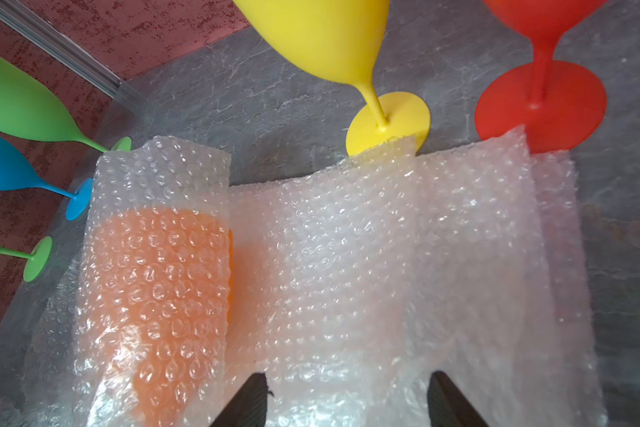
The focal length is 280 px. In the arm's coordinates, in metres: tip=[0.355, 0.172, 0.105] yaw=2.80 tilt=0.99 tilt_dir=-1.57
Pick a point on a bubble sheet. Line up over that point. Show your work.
Bubble sheet: at (324, 229)
Where the gripper would land: (402, 386)
Gap right in the image ≈ -0.050 m
Gap up in the image ≈ 0.095 m
Image right, in the arm's axes = (cos(yaw), sin(yaw)) = (cos(2.80), sin(2.80)) = (-0.942, 0.335)
Image up, in the arm's axes = (-sin(yaw), cos(yaw)) = (-0.335, -0.942)
Move = gap right * image right + gap up * image up = -0.050 * (-0.942, 0.335) + 0.095 * (-0.335, -0.942) = (0.015, -0.106) m
Goal = tip + move = (0.355, 0.172) + (0.015, -0.106) = (0.370, 0.066) m
Length of the move = sqrt(0.015^2 + (-0.106)^2) = 0.107 m
Lined up already (within 0.02 m)? 0.107 >= 0.02, so no
